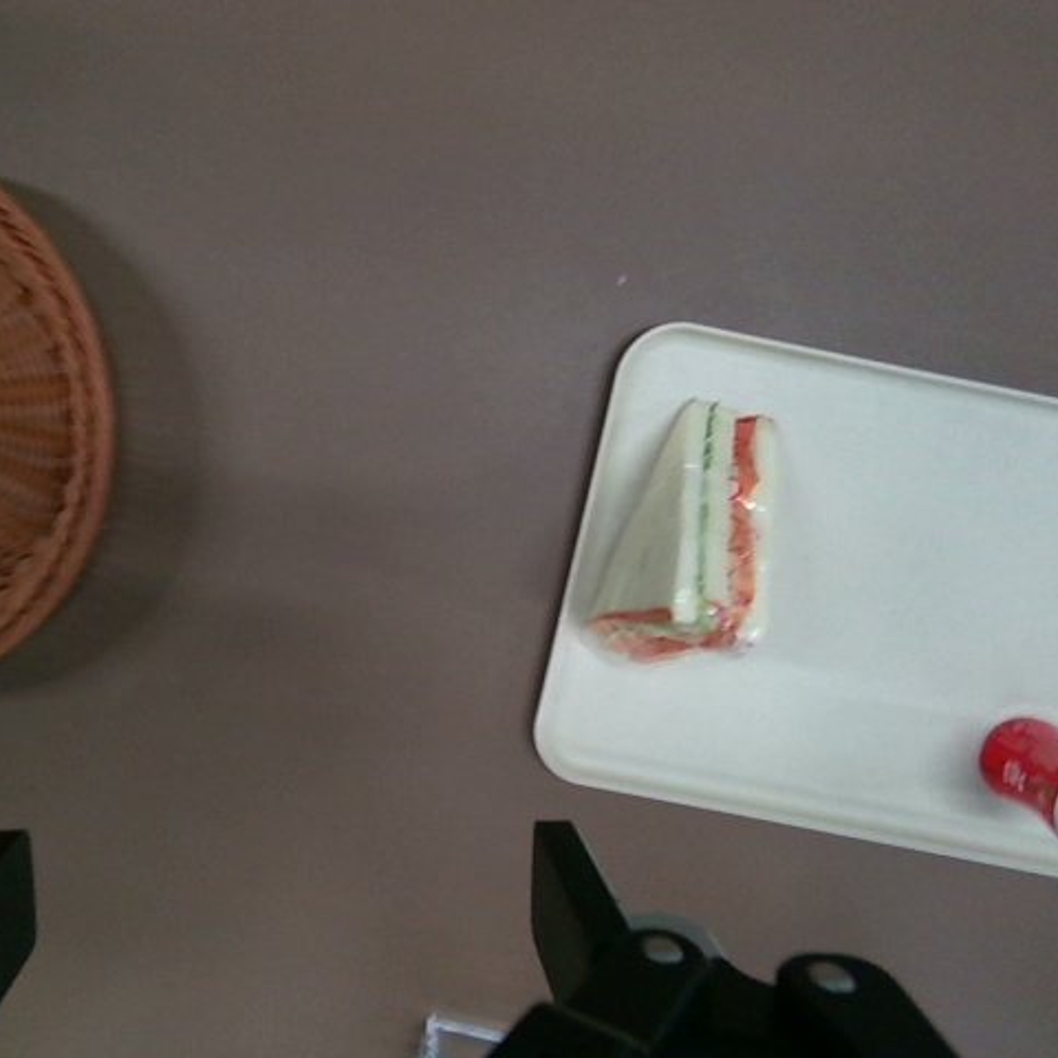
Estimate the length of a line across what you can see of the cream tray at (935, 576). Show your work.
Actual size ≈ 27.0 cm
Edges: (815, 829), (906, 368)
Size in pixels = √((906 − 815)² + (829 − 368)²) = 470 px
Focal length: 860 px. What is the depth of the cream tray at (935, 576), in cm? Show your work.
Depth = focal length × actual size / size in pixels = 860 × 27.0 / 470 = 49.4 cm
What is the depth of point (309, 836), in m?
0.520
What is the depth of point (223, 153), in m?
0.459
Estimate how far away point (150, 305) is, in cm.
47.3
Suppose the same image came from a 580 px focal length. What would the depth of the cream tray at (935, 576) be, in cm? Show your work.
Depth = focal length × actual size / size in pixels = 580 × 27.0 / 470 = 33.3 cm
